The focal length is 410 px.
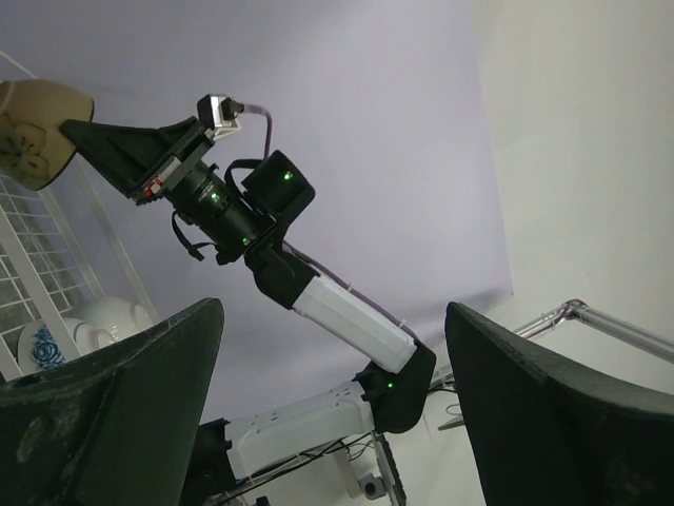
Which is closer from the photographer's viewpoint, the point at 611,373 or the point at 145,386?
the point at 145,386

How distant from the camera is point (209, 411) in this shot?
0.840m

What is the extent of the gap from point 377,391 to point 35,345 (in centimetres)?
38.6

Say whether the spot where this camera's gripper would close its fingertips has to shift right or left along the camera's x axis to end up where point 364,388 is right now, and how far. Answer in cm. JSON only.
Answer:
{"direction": "right", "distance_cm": 3.8}

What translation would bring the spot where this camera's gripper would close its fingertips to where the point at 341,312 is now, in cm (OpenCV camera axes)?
(0.6, 5.0, 35.5)

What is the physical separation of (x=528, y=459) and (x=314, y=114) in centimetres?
75.3

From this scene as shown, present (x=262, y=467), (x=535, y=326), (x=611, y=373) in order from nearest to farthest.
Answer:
1. (x=262, y=467)
2. (x=535, y=326)
3. (x=611, y=373)

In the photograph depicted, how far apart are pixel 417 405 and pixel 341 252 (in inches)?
15.30

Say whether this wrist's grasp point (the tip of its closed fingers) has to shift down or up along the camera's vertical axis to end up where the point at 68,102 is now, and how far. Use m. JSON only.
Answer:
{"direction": "up", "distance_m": 0.161}

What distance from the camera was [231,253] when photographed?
1.519 feet

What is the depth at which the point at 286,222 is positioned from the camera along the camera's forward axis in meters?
0.466

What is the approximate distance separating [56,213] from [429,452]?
102.0 centimetres

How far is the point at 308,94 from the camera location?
75.4cm

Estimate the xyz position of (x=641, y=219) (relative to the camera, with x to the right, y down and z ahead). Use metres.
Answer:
(0.902, -0.107, 1.201)

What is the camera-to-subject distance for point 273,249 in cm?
46.5

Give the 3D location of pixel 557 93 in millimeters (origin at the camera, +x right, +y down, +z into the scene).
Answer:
(531, -389, 976)

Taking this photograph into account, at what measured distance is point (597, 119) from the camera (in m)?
1.039

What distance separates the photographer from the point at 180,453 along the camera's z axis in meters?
0.111

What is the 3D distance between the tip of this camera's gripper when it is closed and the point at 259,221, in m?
0.327

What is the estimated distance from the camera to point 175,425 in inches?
4.23

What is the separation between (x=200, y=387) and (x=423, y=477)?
1.182 metres

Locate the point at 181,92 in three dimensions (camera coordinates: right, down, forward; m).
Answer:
(-0.261, -0.277, 0.692)

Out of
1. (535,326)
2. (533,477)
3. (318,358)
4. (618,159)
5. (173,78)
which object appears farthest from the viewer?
(618,159)

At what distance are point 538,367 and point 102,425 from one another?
0.283ft

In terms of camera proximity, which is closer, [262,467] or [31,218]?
[262,467]

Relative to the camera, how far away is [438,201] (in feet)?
2.996

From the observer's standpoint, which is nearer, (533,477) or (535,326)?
(533,477)
